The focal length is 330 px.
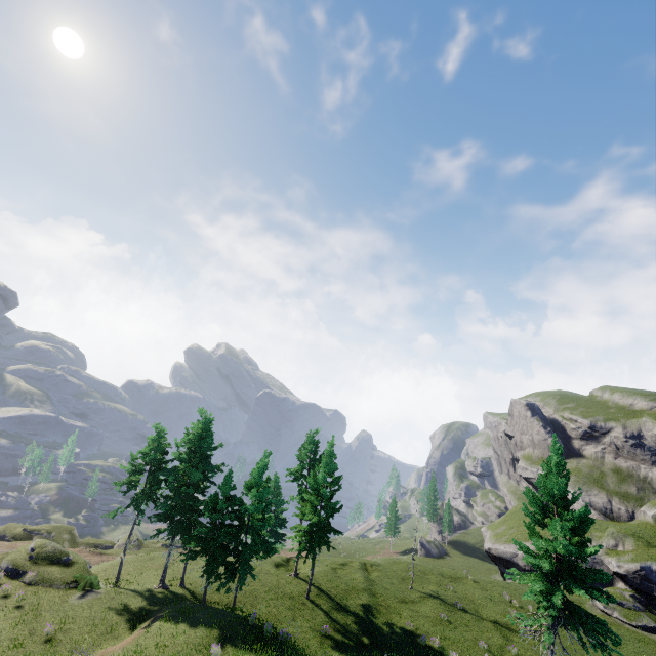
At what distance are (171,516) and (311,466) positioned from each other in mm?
13508

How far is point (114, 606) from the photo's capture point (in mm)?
22547

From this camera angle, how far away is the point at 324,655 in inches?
875

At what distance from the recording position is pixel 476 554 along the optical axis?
224 ft

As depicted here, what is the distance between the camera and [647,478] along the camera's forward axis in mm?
53469

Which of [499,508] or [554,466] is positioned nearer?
[554,466]

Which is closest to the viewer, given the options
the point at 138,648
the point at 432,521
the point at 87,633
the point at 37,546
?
the point at 138,648

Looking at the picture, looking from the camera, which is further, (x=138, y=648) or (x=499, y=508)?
(x=499, y=508)

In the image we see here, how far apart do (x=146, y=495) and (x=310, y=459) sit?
49.7 feet

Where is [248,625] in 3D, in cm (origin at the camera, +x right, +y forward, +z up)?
(-491, 2028, -1841)

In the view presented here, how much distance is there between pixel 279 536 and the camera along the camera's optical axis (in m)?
43.3

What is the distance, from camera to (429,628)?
89.4 feet

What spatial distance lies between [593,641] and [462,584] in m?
22.9

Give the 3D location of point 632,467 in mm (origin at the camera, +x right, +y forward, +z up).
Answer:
(51598, 55500, -23674)

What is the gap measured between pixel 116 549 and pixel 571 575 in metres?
63.7

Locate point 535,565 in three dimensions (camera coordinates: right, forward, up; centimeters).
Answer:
(1259, 1989, -1439)

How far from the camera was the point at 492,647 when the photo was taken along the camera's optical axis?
26203 millimetres

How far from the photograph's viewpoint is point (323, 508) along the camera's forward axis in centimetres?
3000

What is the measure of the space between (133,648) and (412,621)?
21246 mm

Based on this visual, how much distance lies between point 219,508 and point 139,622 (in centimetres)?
776

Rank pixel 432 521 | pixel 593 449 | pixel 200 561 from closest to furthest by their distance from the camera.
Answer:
1. pixel 200 561
2. pixel 593 449
3. pixel 432 521

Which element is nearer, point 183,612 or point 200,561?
point 183,612

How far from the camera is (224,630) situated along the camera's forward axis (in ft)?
63.3
